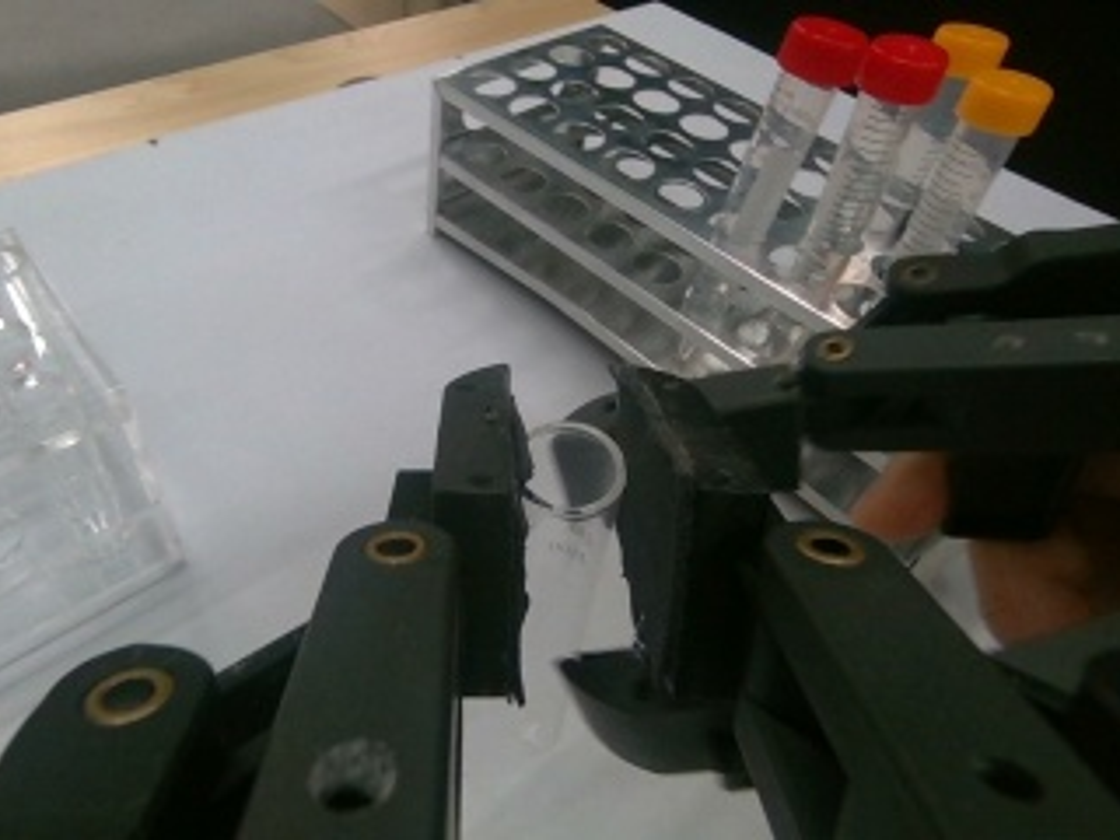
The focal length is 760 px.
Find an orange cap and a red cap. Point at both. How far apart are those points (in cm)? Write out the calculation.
Orange cap: at (1002, 99), depth ≈ 20.7 cm
Red cap: at (824, 43), depth ≈ 19.6 cm
Offset across the image ≈ 5.5 cm
Depth offset = 20.7 - 19.6 = 1.1 cm
Straight-line distance = sqrt(offset across the image^2 + depth offset^2) = sqrt(5.5^2 + 1.1^2) = 5.6 cm
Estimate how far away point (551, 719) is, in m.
0.21
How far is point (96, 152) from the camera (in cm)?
40.0
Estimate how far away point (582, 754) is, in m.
0.20
